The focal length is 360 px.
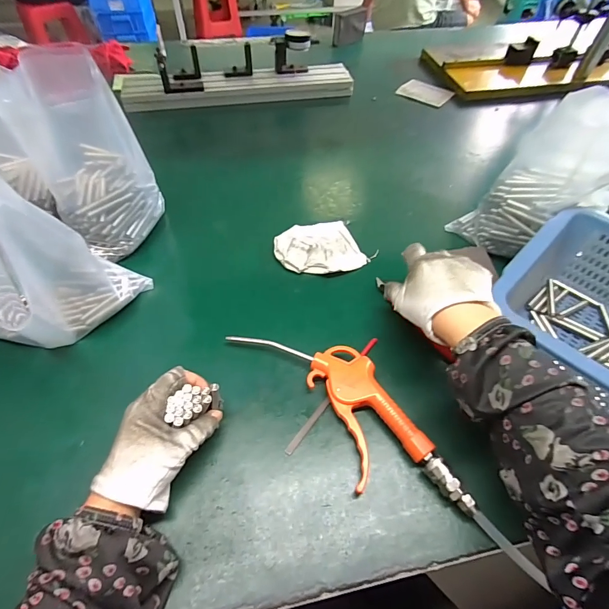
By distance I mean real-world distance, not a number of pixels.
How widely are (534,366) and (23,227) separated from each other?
40.5cm

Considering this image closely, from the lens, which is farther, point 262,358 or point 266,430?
point 262,358

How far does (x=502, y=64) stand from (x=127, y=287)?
1.056 m

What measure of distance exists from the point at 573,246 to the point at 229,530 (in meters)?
0.498

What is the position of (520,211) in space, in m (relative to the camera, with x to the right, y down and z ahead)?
(0.266, -0.115, 0.447)

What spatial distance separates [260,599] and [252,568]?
0.067ft

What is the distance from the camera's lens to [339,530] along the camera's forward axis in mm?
308

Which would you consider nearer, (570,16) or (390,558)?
(390,558)

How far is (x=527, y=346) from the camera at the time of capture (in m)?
0.286

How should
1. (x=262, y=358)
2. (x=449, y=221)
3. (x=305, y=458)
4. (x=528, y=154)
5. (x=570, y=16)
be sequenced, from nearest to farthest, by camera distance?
(x=305, y=458) < (x=262, y=358) < (x=528, y=154) < (x=449, y=221) < (x=570, y=16)

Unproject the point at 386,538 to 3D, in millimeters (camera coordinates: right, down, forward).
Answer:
(69, 196, 305)

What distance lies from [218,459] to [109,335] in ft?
0.717

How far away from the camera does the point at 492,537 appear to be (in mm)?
303

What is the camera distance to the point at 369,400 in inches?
14.04

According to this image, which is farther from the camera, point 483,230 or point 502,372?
point 483,230

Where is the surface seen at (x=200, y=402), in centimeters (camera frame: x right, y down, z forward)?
(-9.2, 8.7, 32.1)

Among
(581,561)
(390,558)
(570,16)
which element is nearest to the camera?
(581,561)

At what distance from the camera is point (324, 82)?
0.825 metres

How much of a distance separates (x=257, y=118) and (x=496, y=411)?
0.833 metres

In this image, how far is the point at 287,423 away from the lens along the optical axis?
1.186 feet

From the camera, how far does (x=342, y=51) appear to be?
103.3 centimetres

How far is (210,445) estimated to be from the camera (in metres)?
0.351

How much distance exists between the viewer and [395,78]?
0.924m
